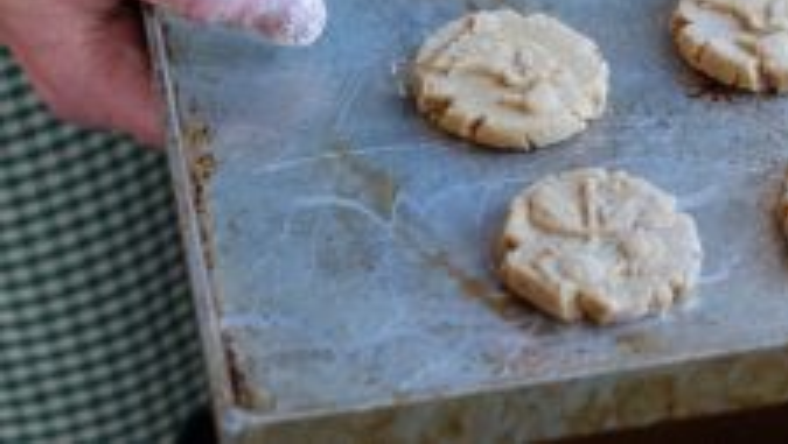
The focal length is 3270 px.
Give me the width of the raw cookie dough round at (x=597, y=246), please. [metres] 0.063 metres.
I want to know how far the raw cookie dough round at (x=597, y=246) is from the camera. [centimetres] 103.1 centimetres.
